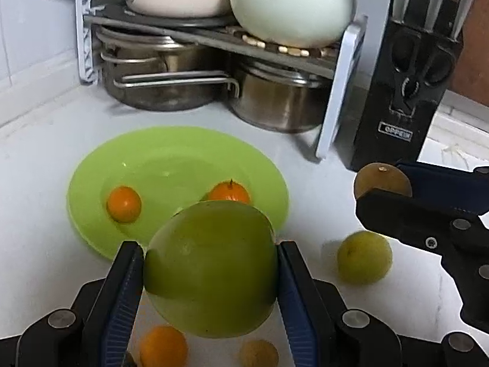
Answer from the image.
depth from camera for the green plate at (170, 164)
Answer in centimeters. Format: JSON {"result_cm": 41.9}
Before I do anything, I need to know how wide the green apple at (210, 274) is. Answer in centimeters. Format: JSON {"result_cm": 4.2}
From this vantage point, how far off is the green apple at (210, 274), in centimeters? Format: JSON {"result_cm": 10.3}
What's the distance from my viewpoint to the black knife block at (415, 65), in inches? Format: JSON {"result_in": 13.1}
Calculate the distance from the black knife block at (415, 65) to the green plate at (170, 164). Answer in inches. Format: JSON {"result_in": 11.6}
